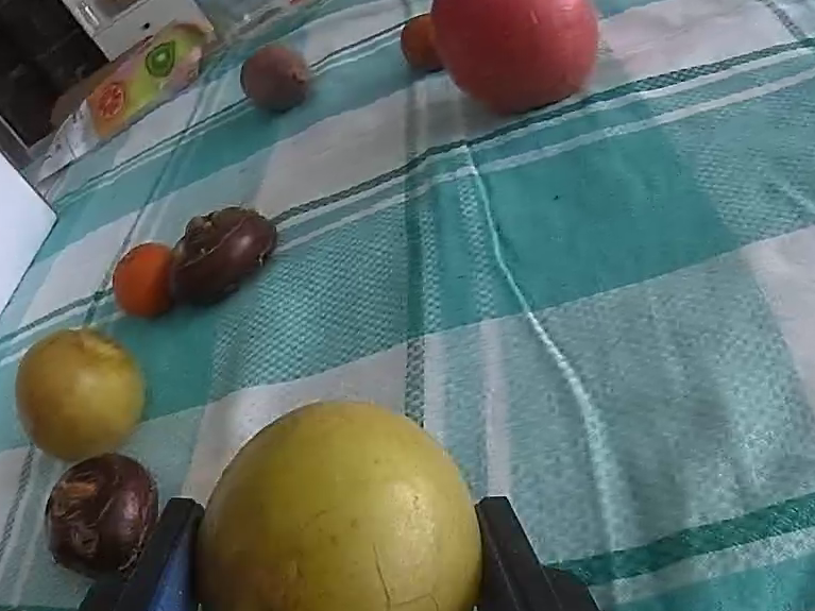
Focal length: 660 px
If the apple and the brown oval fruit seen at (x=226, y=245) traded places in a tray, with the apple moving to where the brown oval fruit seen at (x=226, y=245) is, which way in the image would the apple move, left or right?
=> Left
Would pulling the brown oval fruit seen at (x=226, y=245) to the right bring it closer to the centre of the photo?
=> Yes
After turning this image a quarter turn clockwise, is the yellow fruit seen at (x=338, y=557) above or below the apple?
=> Above
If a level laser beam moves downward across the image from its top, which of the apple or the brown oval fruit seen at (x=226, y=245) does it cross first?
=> The apple
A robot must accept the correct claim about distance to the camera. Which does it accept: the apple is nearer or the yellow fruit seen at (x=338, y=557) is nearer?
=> The yellow fruit is nearer
